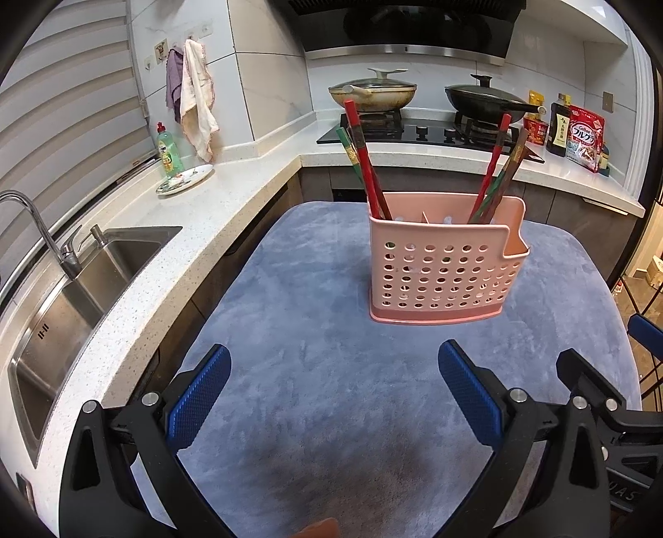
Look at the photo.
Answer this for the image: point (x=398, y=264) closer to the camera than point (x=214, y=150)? Yes.
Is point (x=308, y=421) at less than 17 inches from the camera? Yes.
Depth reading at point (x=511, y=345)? Approximately 10.0 inches.
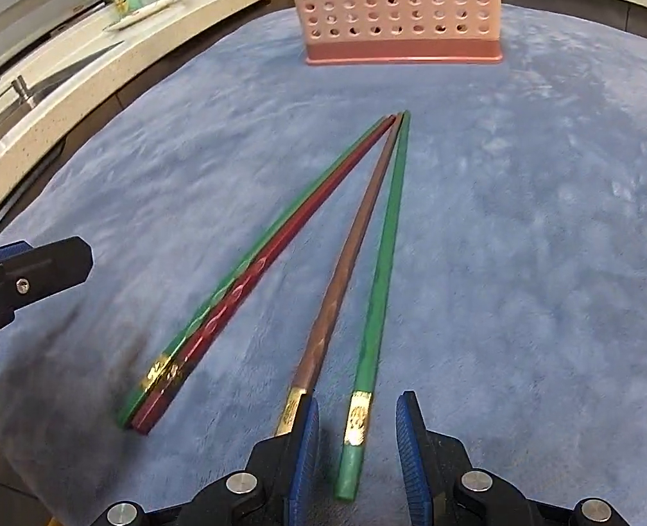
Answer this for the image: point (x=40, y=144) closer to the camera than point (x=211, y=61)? Yes.
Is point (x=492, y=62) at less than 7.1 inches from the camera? No.
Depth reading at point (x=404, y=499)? Approximately 4.5 inches.
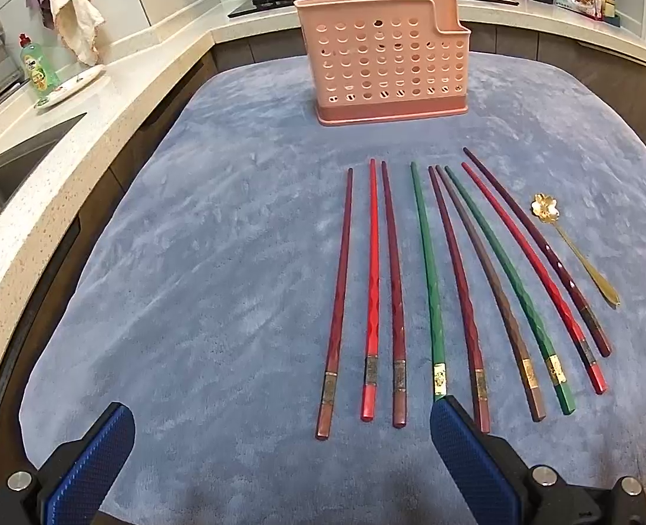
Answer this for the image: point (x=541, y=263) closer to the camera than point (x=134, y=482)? No.
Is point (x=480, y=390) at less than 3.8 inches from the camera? No.
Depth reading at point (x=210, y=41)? Approximately 27.9 inches.
